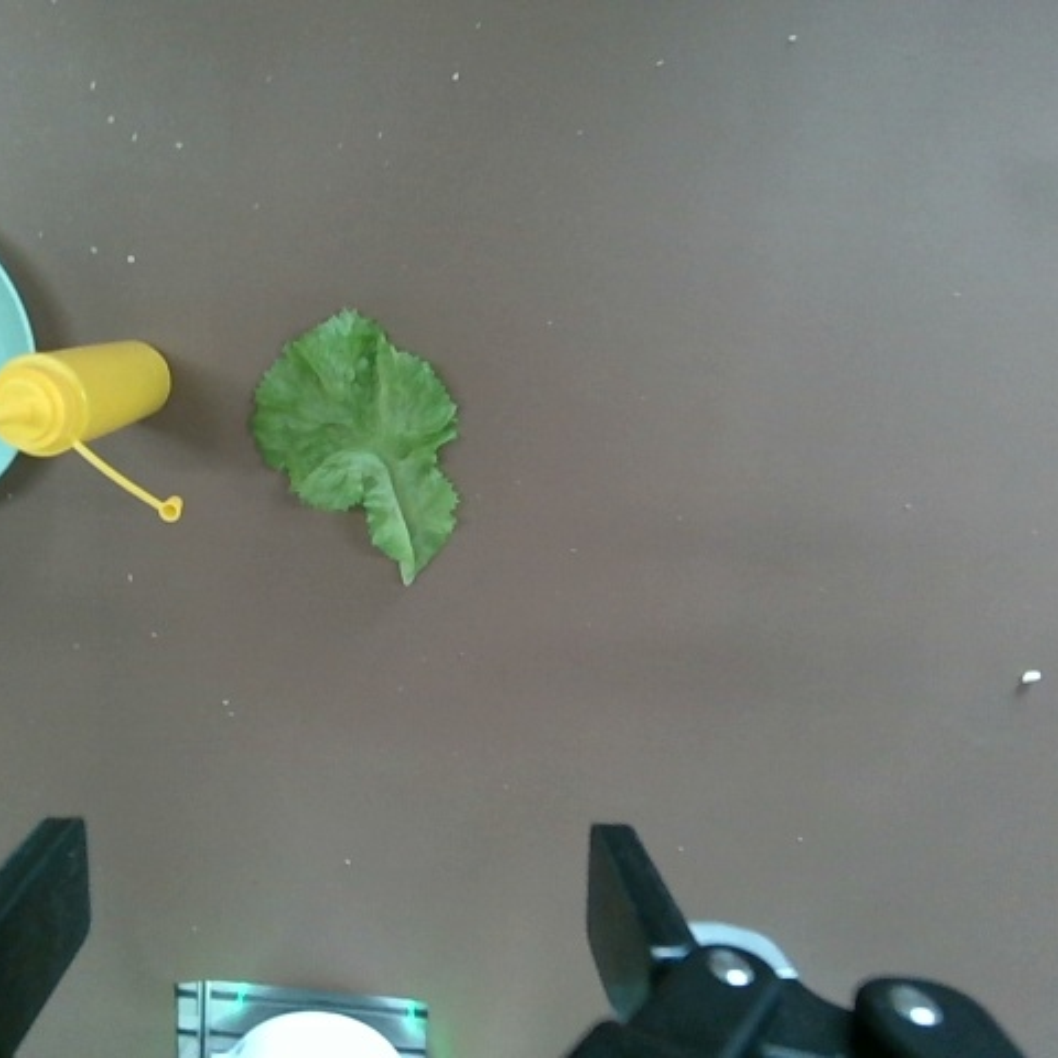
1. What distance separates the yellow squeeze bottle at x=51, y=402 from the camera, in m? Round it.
I'd estimate 0.38 meters.
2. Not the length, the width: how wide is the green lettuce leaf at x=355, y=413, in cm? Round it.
It measures about 14 centimeters.
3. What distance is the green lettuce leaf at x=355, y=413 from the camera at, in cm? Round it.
Estimated at 52 centimeters.
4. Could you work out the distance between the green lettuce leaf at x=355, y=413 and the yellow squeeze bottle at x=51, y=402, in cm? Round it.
Around 19 centimeters, point to point.
